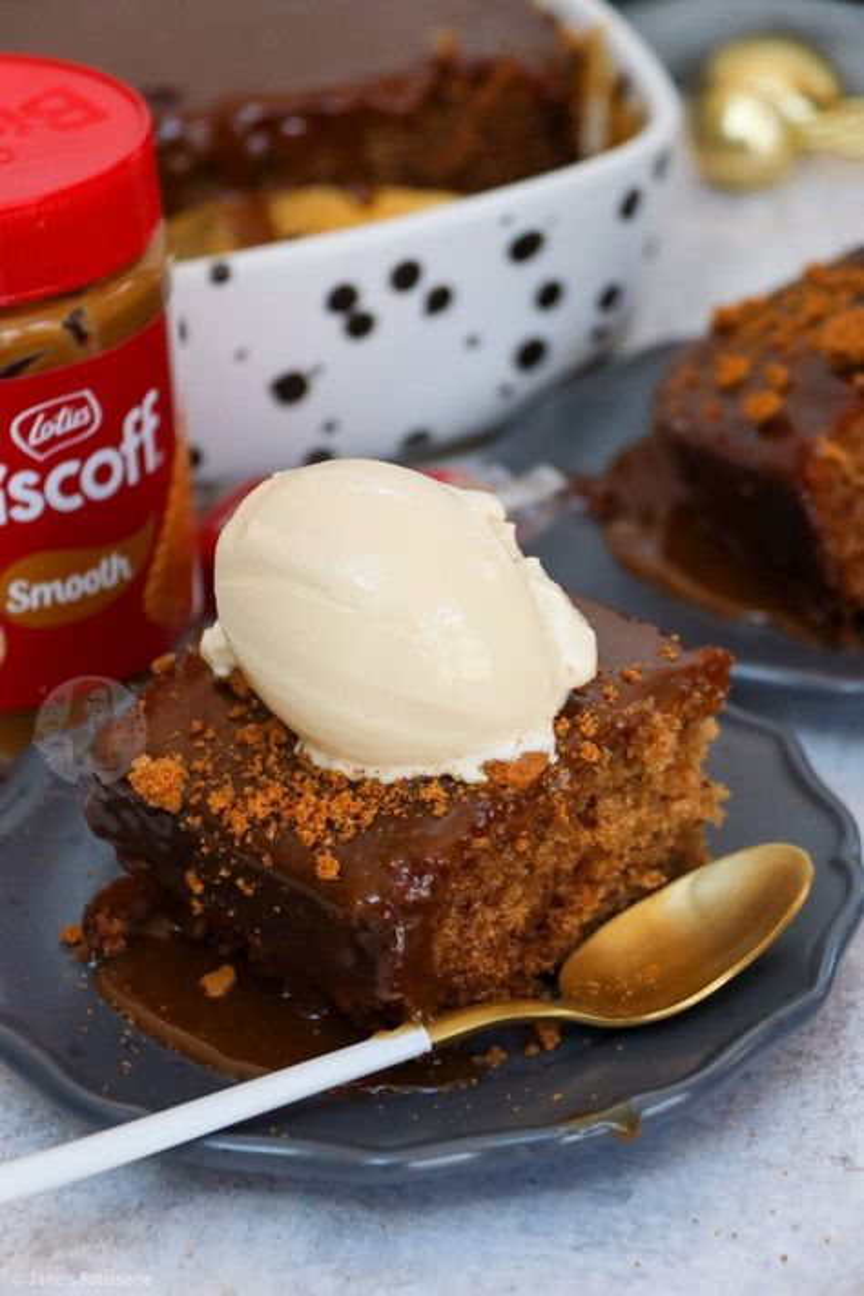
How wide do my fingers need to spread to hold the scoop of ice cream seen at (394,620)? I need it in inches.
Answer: 2.0 in
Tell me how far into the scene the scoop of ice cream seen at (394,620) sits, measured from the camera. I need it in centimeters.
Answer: 43.8 cm
